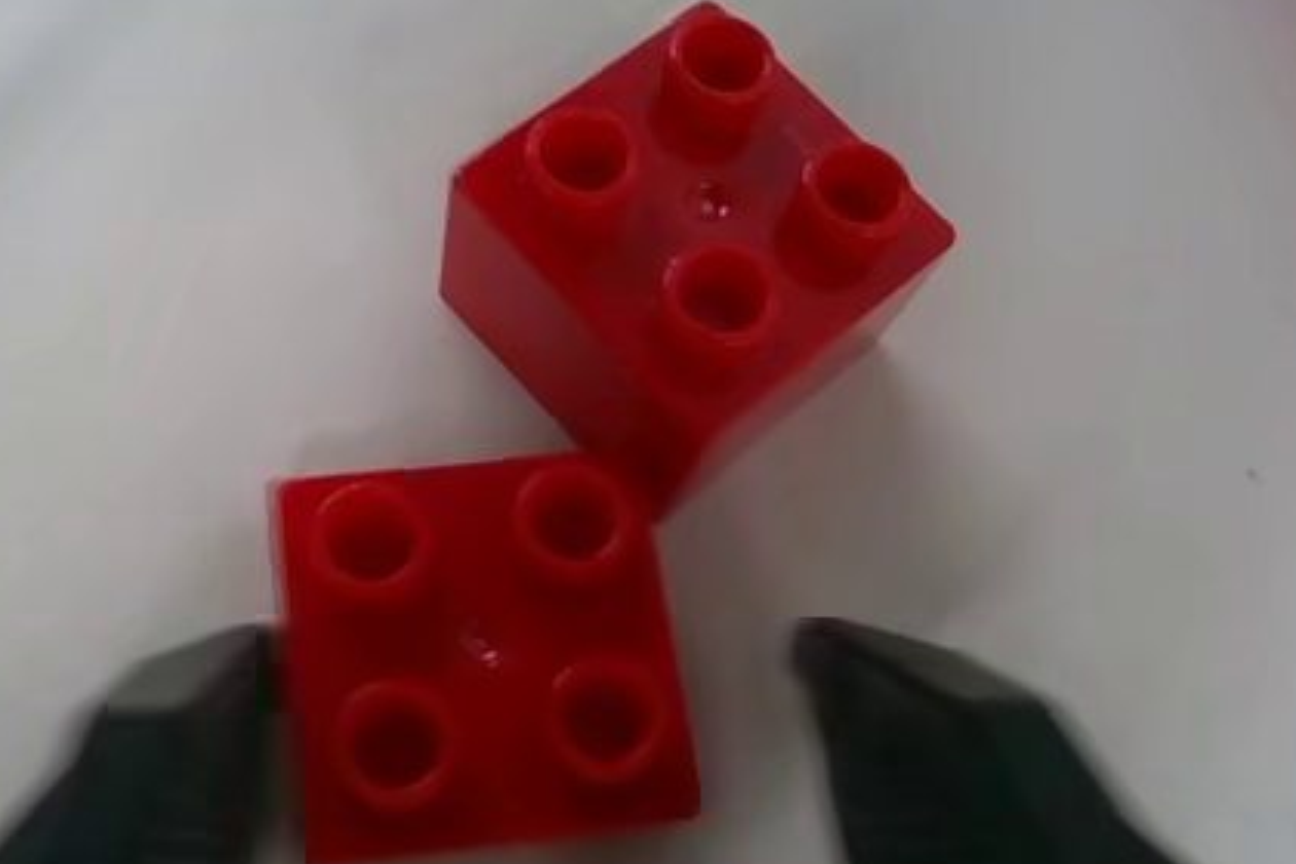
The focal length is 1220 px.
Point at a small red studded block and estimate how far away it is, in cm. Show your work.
Pixel: (479, 643)
Edges: (285, 675), (671, 634)
Span in the image = √((671 − 285)² + (675 − 634)²) = 388 px
True span ≈ 3.0 cm
Depth = focal length × true span / span in the image = 1220 × 3.0 / 388 = 9.4 cm
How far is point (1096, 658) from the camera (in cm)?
11.4
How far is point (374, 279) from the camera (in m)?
0.119
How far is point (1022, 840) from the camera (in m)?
0.071
